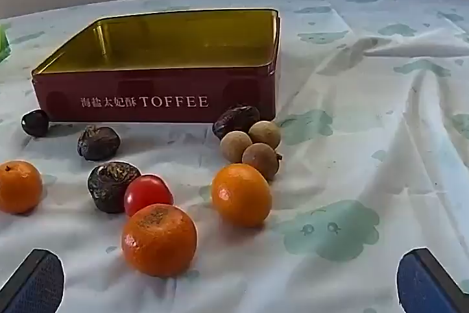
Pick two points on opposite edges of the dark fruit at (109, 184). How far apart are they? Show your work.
Actual size: about 3.5 cm
Opposite edges: (98, 208), (121, 161)
Size in the image = sqrt((121 - 98)^2 + (208 - 161)^2) = 52 px
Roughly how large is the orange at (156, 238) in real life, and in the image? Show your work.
Actual size: about 4.0 cm
Opposite edges: (123, 232), (196, 247)
Size in the image = sqrt((196 - 123)^2 + (247 - 232)^2) = 75 px
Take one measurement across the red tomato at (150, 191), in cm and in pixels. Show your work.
Actual size: about 2.8 cm
Opposite edges: (124, 199), (166, 187)
Size in the image = sqrt((166 - 124)^2 + (199 - 187)^2) = 44 px
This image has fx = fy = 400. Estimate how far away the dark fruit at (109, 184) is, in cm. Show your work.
Depth = focal length * actual size / size in the image = 400 * 3.5 / 52 = 26.9 cm
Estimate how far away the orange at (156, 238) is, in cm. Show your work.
Depth = focal length * actual size / size in the image = 400 * 4.0 / 75 = 21.3 cm
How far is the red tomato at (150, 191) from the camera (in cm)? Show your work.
Depth = focal length * actual size / size in the image = 400 * 2.8 / 44 = 25.5 cm
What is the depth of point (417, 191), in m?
0.25
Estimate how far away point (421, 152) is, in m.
0.28
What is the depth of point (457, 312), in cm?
7.3
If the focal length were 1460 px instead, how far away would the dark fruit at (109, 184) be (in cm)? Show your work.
Depth = focal length * actual size / size in the image = 1460 * 3.5 / 52 = 98.3 cm
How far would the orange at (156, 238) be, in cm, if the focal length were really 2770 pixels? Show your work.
Depth = focal length * actual size / size in the image = 2770 * 4.0 / 75 = 147.7 cm
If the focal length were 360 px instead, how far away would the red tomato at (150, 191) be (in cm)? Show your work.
Depth = focal length * actual size / size in the image = 360 * 2.8 / 44 = 22.9 cm
